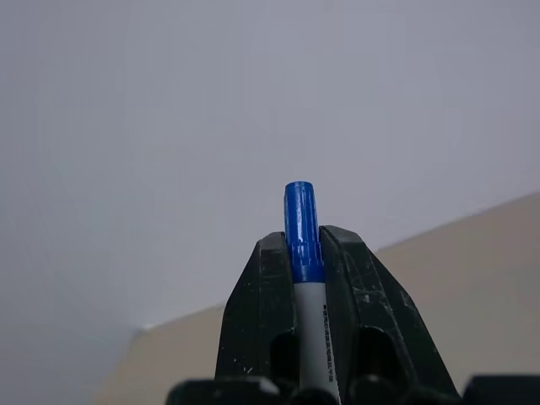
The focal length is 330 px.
<question>what is distance of the blue-capped marker to the camera
Use cm.</question>
<answer>The depth is 9.3 cm.</answer>
<question>How far does the spot at pixel <237, 324> lie from the point of view of this shot? Use cm.</question>
<answer>Looks like 6.3 cm.</answer>
